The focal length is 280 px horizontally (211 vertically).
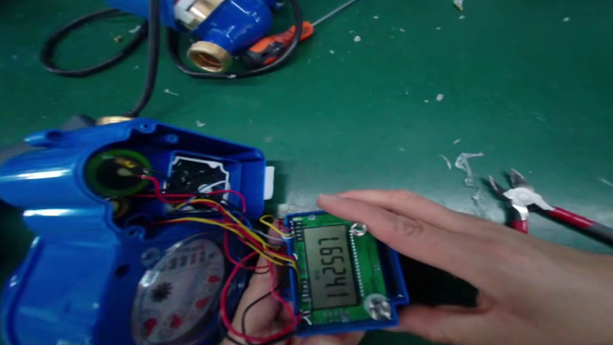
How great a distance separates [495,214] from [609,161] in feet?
0.349

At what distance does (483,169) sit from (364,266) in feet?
0.434

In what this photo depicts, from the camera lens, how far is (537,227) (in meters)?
0.181

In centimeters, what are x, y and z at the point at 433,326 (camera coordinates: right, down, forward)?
(5.8, 9.1, 13.1)

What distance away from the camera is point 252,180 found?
0.196m

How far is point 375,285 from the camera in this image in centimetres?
14.3

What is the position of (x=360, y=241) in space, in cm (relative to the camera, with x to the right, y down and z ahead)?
(2.9, 4.7, 14.9)

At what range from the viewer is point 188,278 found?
15.3 centimetres

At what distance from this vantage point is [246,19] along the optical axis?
217mm

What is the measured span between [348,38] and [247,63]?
10.8 centimetres

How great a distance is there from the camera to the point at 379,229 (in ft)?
0.408

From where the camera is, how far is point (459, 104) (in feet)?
0.722

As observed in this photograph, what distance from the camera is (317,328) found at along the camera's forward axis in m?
0.138

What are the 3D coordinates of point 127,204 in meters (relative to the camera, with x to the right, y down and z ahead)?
(-0.081, 0.019, 0.138)

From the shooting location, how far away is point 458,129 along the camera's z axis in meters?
0.213
